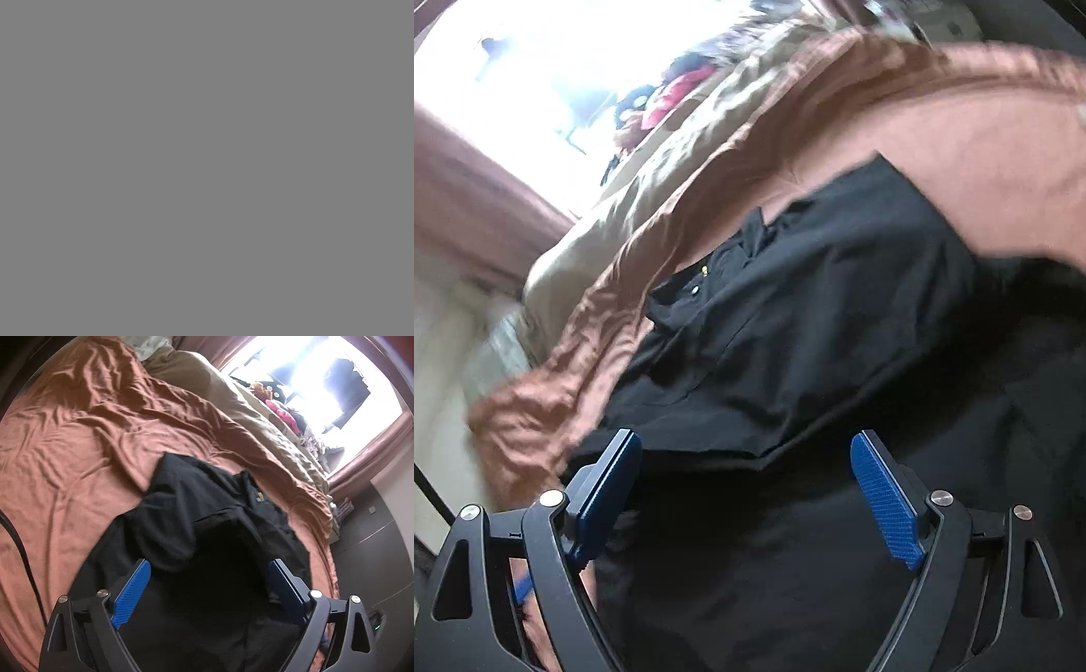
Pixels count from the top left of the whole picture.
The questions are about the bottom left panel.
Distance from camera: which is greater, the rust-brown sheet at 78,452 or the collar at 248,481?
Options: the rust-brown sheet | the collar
the collar
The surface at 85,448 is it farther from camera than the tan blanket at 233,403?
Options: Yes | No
No
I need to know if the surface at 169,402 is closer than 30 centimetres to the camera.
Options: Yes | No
No
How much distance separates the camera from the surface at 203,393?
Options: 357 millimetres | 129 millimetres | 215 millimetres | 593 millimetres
593 millimetres
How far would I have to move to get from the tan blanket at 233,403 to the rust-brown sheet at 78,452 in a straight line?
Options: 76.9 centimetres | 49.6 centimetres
76.9 centimetres
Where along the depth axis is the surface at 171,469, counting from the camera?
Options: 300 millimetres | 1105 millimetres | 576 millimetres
300 millimetres
